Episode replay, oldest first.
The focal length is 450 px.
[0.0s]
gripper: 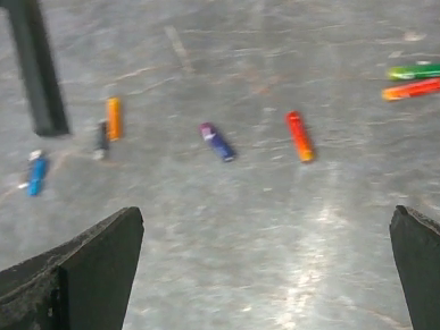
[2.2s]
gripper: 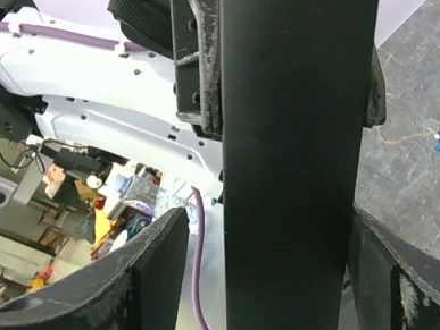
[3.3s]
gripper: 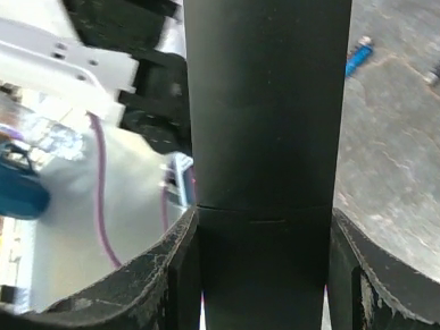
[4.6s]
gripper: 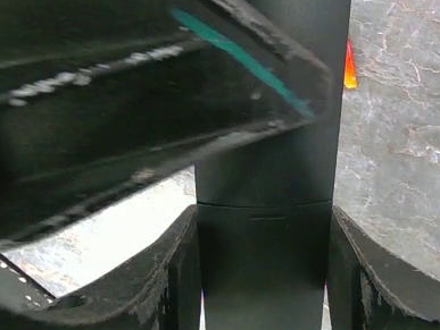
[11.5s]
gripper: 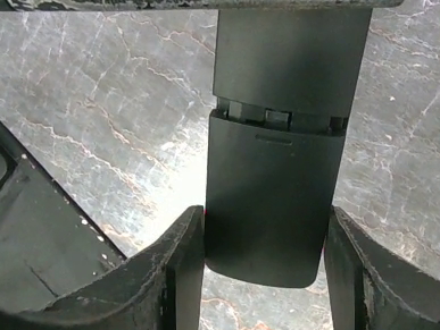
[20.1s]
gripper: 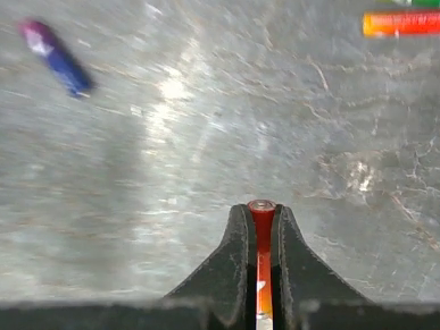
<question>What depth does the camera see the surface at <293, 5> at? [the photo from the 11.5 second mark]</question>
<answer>0.095 m</answer>
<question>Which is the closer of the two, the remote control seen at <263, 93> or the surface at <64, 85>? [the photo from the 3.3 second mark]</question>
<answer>the remote control seen at <263, 93></answer>
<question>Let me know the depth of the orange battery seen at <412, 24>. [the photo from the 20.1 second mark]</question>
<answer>0.186 m</answer>
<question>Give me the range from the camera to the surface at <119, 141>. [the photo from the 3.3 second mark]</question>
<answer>0.730 m</answer>
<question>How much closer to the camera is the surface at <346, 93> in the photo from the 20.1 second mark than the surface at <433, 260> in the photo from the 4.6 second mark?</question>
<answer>0.091 m</answer>
